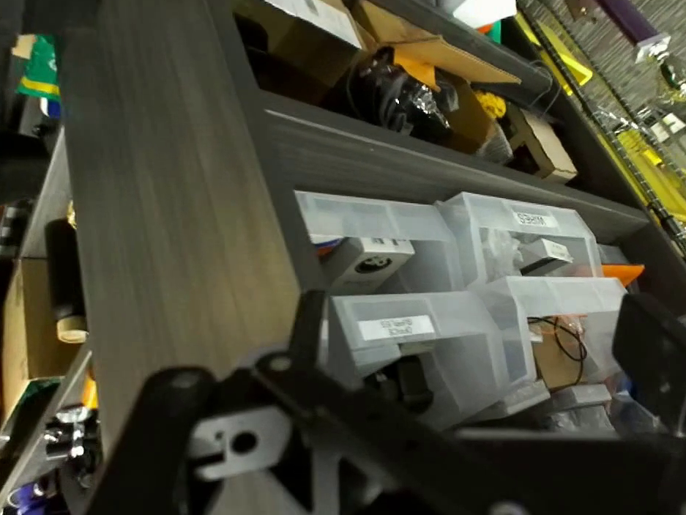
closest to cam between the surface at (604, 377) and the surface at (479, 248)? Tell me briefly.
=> I'd say the surface at (479, 248).
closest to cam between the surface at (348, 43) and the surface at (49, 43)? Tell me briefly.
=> I'd say the surface at (348, 43).
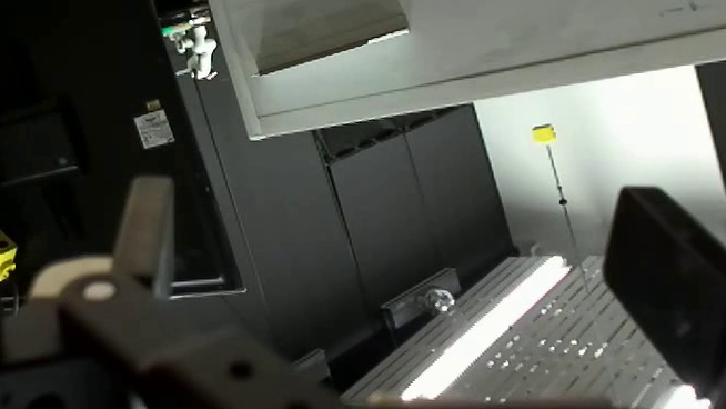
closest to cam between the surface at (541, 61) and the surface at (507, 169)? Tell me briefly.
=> I'd say the surface at (541, 61).
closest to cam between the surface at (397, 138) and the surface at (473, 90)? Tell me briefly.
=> I'd say the surface at (473, 90).
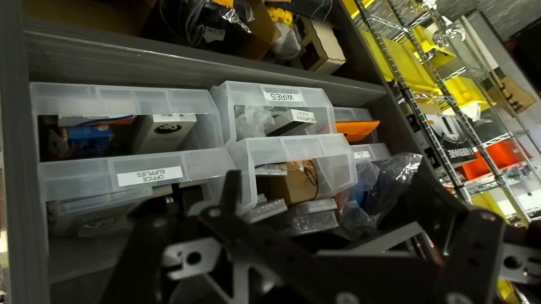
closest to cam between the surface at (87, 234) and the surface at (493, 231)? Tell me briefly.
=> I'd say the surface at (493, 231).
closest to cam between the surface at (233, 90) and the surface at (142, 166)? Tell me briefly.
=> I'd say the surface at (142, 166).
